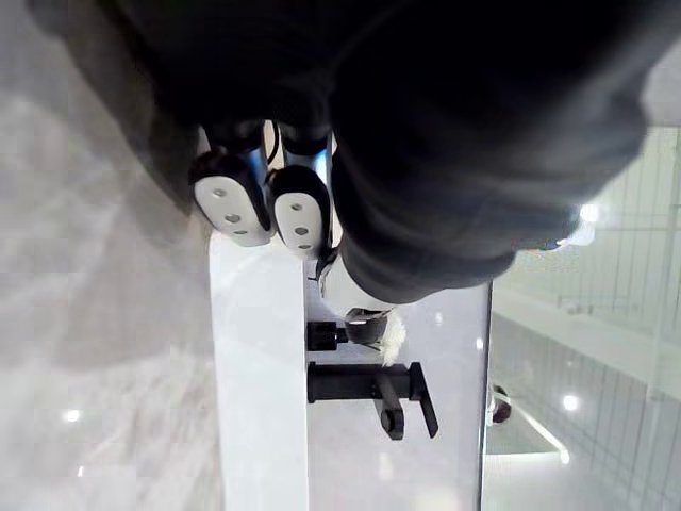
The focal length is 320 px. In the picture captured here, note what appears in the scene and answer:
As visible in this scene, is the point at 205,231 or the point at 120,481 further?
the point at 205,231

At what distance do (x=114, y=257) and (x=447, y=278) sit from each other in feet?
0.256

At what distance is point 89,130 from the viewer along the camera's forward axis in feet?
0.211

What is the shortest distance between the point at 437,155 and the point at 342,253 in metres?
0.044

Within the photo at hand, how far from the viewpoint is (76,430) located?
6.5cm

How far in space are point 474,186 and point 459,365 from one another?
1.600 feet

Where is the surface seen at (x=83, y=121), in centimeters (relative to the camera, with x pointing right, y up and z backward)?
(-5.1, 2.8, -6.2)

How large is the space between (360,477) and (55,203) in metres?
0.562

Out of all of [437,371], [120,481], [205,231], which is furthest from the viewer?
[437,371]

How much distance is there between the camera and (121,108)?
7.3 cm

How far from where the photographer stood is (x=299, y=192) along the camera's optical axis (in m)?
0.090

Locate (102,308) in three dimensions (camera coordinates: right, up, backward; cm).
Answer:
(-5.6, -0.9, -7.3)

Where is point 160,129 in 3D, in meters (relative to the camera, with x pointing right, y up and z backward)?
(-0.051, 0.037, -0.086)

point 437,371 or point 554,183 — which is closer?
point 554,183

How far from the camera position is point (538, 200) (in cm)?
5.6

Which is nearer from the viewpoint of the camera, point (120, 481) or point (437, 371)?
point (120, 481)

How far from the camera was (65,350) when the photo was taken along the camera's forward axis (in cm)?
6.2

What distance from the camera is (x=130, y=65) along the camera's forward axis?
0.072 metres

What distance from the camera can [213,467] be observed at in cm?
12.6

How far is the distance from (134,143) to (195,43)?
31mm

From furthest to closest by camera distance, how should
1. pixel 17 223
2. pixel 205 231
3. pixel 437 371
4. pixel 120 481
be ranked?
1. pixel 437 371
2. pixel 205 231
3. pixel 120 481
4. pixel 17 223

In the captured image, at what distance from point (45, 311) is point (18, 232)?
0.046ft

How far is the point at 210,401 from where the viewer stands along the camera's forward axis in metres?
0.125
